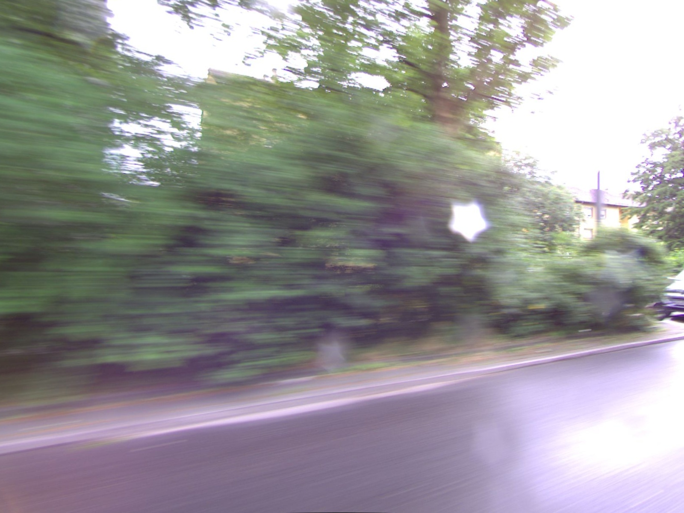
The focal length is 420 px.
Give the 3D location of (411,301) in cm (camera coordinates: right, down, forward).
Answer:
(117, 71, 700)

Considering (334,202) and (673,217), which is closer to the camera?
(334,202)

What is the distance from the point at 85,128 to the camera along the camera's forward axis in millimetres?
4371

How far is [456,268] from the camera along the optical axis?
659cm

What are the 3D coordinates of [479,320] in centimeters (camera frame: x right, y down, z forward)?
(240, 108, 735)

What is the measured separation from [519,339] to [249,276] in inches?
197

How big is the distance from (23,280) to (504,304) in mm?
6674

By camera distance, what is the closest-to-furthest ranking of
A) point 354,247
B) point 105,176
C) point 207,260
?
point 105,176 → point 207,260 → point 354,247

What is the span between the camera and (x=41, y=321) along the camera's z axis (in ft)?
13.8

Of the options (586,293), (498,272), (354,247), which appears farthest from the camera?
(586,293)

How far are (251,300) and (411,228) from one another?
2324 millimetres

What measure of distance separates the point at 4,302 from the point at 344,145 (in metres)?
3.34

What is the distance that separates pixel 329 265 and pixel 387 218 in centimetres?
93

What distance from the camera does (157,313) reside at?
3881mm

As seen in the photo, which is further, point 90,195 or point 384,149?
point 384,149

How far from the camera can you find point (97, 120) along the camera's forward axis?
389 centimetres

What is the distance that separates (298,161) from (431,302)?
346 cm

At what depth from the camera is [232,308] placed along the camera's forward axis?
421 cm

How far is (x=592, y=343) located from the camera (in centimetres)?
736

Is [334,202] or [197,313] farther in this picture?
[334,202]

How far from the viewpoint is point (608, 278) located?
7.70 meters

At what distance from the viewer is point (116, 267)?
375 centimetres

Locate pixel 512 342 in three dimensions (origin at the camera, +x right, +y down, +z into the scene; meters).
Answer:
(2.84, 1.38, 6.98)
